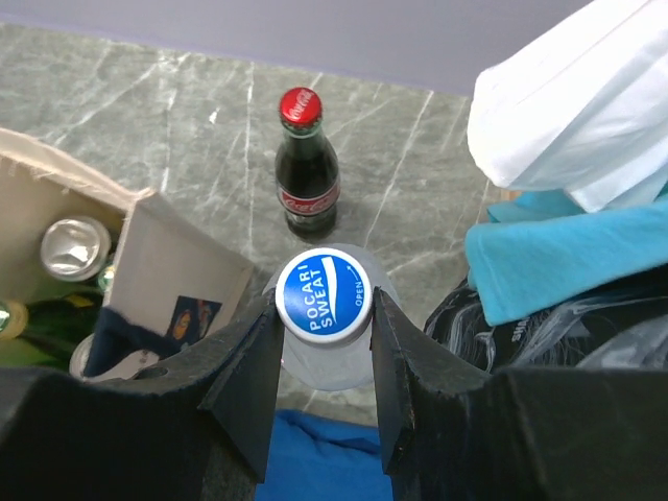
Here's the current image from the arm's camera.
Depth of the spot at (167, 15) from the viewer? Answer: 0.497 metres
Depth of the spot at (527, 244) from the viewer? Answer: 0.230 metres
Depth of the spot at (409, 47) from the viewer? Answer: 0.486 metres
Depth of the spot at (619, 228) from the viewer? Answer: 0.173 metres
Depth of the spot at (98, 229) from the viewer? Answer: 0.331 metres
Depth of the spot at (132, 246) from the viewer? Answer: 0.221 metres
